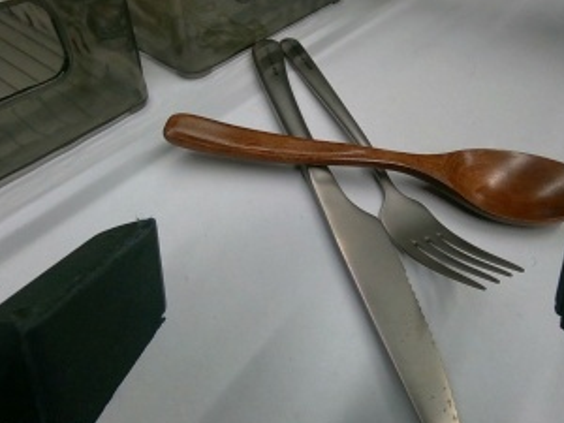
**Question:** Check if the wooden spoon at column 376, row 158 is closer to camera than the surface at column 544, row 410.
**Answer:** No

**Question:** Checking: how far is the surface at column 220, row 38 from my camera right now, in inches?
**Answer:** Roughly 8.6 inches

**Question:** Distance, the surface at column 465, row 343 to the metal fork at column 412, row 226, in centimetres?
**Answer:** Roughly 4.8 centimetres

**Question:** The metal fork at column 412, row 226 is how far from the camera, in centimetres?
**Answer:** Roughly 16.1 centimetres

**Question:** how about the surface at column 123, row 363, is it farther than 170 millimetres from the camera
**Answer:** No

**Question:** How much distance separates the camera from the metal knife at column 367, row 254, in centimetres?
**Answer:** Roughly 15.1 centimetres

